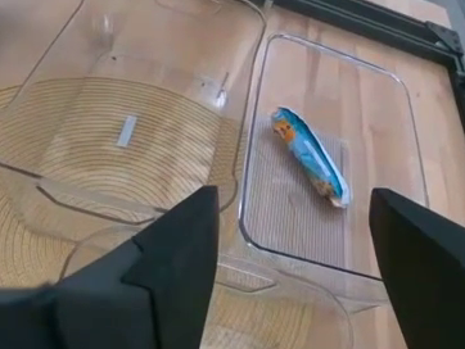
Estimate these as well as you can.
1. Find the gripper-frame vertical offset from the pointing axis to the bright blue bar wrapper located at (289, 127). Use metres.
Down by 0.080 meters
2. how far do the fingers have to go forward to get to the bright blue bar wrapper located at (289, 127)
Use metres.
Approx. 0.325 meters
